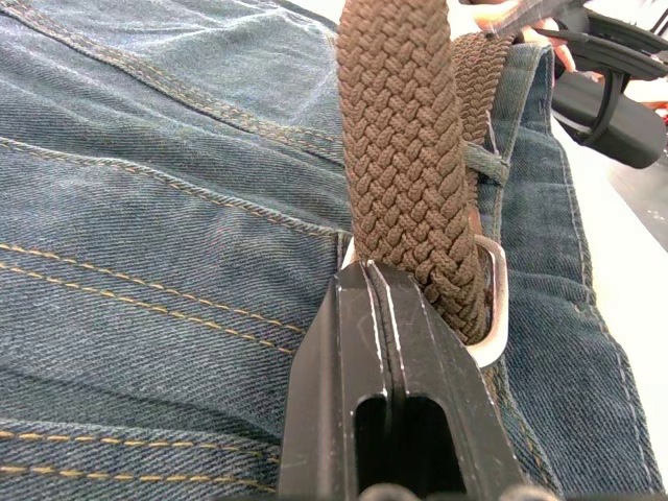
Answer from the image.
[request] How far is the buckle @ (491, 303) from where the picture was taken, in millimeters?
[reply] 93 mm.
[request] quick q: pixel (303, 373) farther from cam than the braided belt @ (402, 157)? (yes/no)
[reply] No.
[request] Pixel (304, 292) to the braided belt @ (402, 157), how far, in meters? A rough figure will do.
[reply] 0.04 m.
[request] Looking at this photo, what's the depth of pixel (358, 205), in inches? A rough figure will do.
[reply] 4 in.
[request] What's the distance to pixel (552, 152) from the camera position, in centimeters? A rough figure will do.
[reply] 19 cm.
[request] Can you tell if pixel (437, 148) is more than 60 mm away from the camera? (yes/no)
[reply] Yes.
